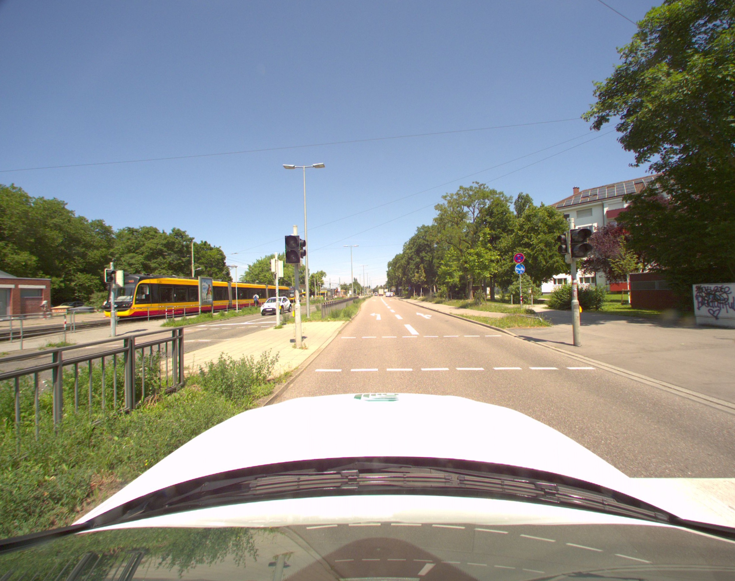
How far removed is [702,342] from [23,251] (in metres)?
73.7

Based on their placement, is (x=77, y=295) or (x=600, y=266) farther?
(x=77, y=295)

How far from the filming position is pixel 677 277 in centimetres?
1107

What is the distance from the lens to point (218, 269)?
73.7 metres

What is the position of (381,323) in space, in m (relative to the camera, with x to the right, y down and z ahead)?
(0.42, 1.69, 13.49)

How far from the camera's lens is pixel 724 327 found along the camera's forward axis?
8.57 meters

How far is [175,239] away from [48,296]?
3371cm

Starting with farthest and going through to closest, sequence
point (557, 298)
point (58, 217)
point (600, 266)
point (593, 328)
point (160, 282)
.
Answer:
point (58, 217)
point (600, 266)
point (160, 282)
point (557, 298)
point (593, 328)

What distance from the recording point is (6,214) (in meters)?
41.7

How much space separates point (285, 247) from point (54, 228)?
79.8 m

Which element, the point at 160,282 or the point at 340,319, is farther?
the point at 160,282

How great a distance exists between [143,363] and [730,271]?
1693 cm

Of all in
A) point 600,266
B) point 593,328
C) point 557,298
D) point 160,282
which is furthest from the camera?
point 600,266

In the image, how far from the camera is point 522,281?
25.8 meters

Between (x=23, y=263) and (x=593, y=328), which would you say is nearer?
(x=593, y=328)

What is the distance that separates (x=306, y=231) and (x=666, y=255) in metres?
16.1

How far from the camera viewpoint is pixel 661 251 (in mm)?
11435

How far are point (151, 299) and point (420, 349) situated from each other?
917 inches

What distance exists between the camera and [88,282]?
198 feet

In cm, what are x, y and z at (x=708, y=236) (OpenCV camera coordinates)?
(1179, -180, 965)

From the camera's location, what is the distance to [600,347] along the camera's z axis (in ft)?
22.4

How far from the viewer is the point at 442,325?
1231 cm

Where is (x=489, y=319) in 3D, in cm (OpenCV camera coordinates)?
(541, 141, 1270)
